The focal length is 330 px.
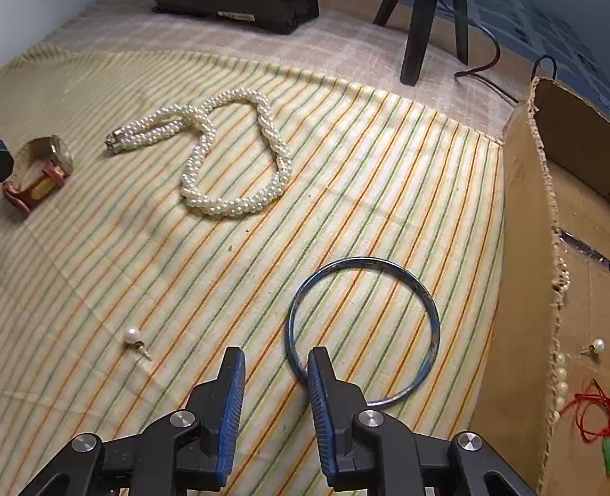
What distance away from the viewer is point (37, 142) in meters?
0.175

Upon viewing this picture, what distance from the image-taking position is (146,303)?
140mm

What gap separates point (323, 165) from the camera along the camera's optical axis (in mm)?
184

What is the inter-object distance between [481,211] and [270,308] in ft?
0.445

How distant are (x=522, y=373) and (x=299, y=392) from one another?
8.9cm

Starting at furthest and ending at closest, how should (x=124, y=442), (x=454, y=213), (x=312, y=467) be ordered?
1. (x=454, y=213)
2. (x=312, y=467)
3. (x=124, y=442)

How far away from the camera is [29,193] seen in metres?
0.155

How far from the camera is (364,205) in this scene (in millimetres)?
172

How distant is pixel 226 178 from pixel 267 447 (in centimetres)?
13.9

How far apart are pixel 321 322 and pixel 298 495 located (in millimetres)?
76

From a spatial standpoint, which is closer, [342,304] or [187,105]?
[342,304]

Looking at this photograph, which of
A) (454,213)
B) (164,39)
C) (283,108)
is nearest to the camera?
(454,213)

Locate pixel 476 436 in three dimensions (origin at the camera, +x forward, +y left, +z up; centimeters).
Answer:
(6.6, -4.6, -4.7)

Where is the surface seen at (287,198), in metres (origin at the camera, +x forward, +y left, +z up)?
(0.172, 0.009, 0.026)

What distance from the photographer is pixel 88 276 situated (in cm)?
14.5

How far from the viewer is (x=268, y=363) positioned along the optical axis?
0.431ft

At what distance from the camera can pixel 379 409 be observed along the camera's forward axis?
0.403 ft

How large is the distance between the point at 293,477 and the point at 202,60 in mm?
298

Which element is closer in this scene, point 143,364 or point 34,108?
point 143,364

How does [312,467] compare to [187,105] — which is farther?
[187,105]

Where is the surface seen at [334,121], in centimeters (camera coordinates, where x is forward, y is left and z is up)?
(20.3, -2.0, 8.3)

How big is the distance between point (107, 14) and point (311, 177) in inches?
18.20

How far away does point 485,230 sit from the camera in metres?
0.169
